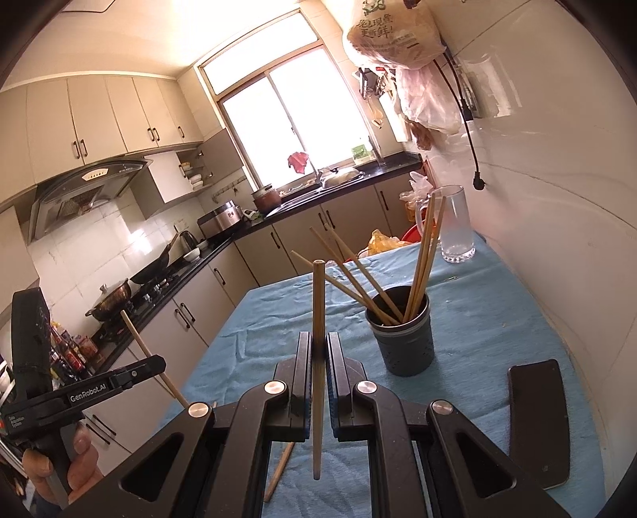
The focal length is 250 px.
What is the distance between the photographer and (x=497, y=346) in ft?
0.842

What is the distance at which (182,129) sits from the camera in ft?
5.392

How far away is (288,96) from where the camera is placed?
1703mm

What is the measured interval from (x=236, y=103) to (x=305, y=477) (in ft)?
8.372

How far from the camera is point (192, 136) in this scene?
1.767 m

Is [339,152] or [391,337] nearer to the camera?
[391,337]

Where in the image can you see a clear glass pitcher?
(456,223)

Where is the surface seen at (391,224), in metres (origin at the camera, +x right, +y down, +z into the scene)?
(0.499, -0.329, 1.492)

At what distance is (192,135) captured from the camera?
1.763 metres

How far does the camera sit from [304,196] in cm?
185.1

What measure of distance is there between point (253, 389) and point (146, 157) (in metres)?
1.978

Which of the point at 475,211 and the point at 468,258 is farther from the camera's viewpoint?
the point at 475,211

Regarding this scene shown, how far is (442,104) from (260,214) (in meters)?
1.751

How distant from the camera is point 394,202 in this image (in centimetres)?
141.6

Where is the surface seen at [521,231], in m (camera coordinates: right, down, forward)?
(0.499, -0.106, 0.423)

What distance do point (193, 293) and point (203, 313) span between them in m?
0.132

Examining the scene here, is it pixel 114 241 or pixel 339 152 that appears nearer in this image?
pixel 114 241

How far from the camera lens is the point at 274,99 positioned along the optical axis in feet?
5.693
